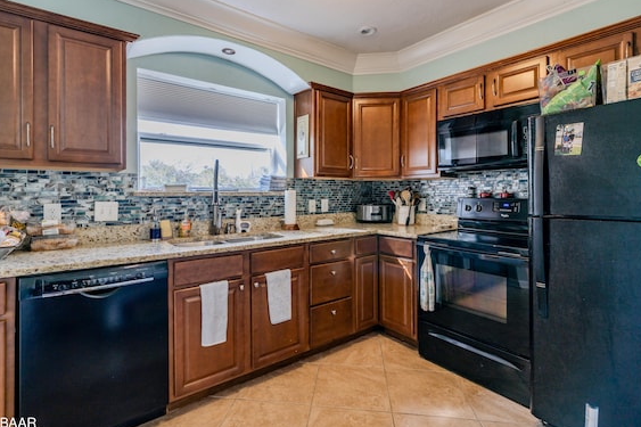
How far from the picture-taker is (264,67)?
272cm

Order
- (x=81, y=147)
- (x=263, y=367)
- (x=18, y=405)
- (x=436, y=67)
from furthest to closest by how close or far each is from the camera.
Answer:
(x=436, y=67), (x=263, y=367), (x=81, y=147), (x=18, y=405)

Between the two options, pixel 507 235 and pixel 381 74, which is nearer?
pixel 507 235

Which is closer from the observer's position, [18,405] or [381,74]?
[18,405]

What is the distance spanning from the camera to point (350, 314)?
270cm

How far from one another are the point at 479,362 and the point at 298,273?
4.36 feet

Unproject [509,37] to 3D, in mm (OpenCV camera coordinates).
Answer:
(1437, -1351, 2441)

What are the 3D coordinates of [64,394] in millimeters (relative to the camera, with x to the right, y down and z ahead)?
(-1199, 843, 1476)

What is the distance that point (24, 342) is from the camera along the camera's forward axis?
137 cm

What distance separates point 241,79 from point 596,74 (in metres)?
2.38

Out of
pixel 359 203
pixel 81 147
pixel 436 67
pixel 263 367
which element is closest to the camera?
pixel 81 147

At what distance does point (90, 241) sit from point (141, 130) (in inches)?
34.3

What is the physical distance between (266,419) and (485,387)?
4.63ft

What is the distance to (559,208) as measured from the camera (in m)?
1.61

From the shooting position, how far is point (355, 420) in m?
1.84

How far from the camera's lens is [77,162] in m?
1.74

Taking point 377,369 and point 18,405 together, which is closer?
point 18,405

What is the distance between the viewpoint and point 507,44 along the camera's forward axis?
2.45m

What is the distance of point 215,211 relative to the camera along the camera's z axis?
2.44 m

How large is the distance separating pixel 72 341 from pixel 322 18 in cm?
262

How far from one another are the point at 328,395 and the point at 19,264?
1.80 m

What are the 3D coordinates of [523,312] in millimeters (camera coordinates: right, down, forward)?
(1188, 578, 1947)

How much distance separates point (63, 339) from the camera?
4.79 feet
